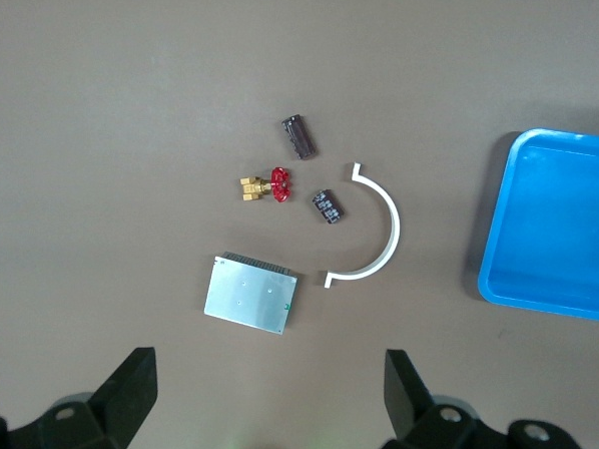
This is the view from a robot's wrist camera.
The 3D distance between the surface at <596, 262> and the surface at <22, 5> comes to 961 mm.
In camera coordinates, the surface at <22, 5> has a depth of 578 mm.
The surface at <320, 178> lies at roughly 603 mm from the camera.
